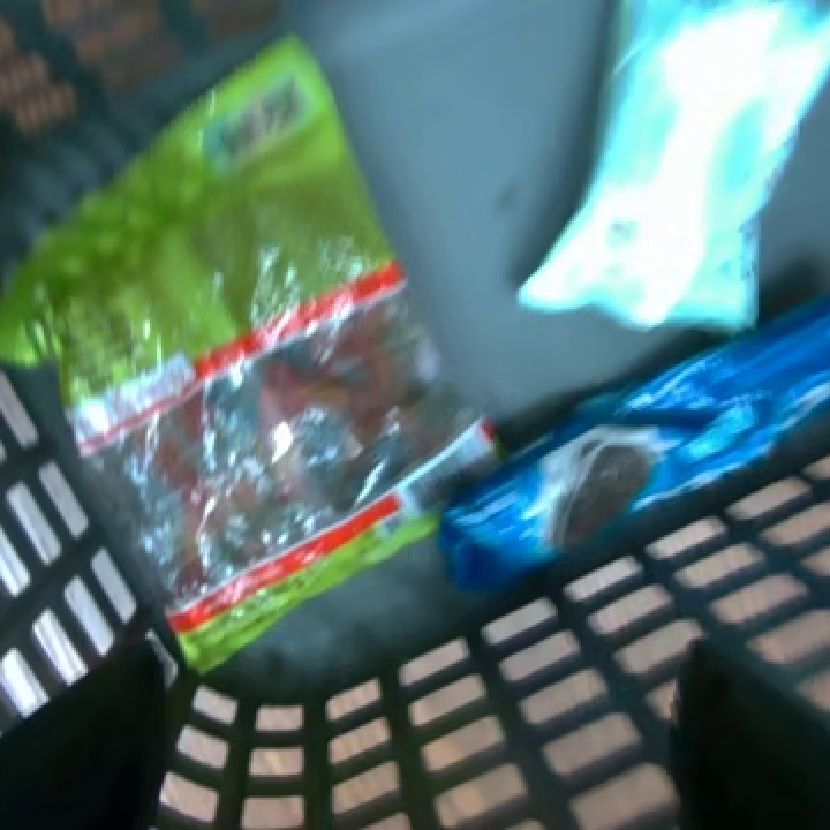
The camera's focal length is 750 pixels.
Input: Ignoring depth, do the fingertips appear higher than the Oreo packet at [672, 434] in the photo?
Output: no
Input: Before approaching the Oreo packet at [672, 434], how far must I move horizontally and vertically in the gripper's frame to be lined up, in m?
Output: right 0.09, then down 0.05
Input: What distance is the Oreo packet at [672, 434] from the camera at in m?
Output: 0.27
